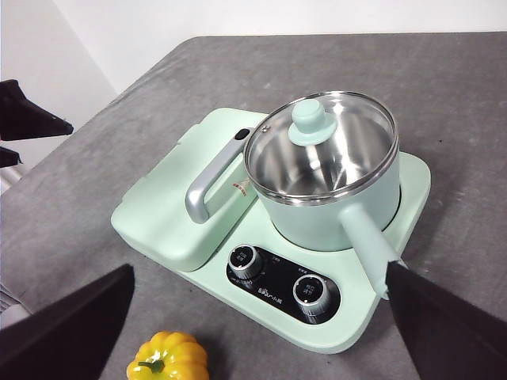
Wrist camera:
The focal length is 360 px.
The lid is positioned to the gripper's right.
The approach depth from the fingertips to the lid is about twenty-three centimetres.
